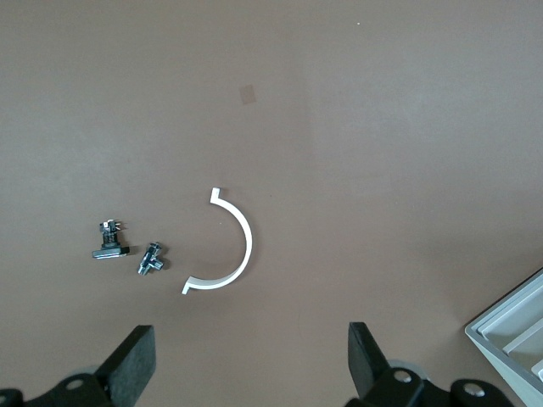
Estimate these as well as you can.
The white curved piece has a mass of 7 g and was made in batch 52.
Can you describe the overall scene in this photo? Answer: A plain brownish-grey surface holds a white curved piece and two small dark, shiny fittings to its left. Black gripper parts reach in from the bottom edge, and part of a pale tray-like container shows at the lower right.
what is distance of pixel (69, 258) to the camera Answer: 588 mm
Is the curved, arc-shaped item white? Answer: Yes, it is white.
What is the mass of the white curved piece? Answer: The white curved piece has a mass of 7 g.
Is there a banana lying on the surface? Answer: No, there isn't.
